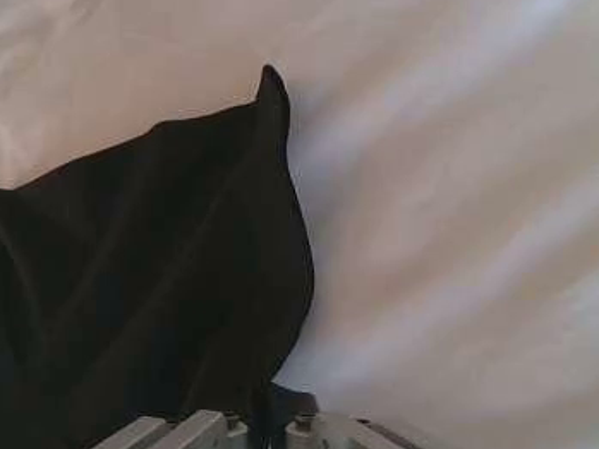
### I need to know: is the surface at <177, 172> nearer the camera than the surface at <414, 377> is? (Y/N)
N

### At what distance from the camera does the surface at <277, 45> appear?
32.9 centimeters

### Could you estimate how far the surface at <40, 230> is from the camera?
34.1 centimeters

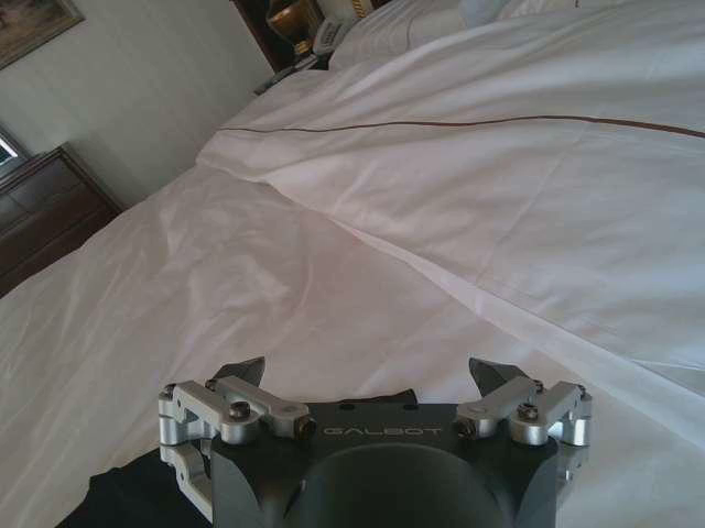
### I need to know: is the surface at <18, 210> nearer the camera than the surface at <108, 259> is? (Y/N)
N

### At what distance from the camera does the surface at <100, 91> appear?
282.4 centimeters

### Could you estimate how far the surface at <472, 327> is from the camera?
38.6 centimeters

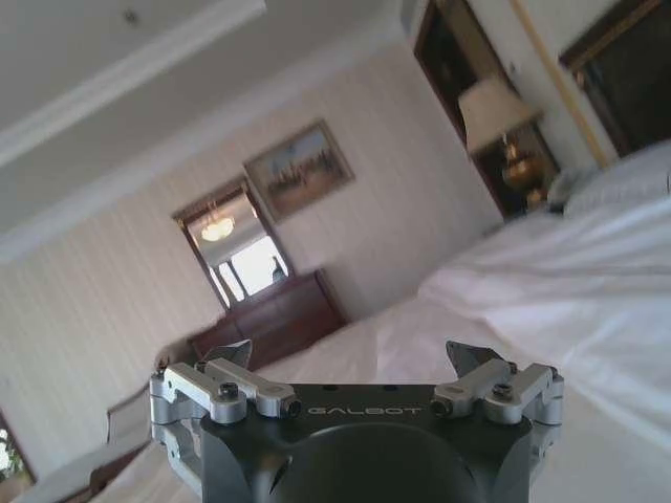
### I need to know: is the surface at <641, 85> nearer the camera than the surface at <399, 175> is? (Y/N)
Y

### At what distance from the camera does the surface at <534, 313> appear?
60.5 centimeters

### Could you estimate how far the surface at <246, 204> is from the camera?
341.6 centimeters

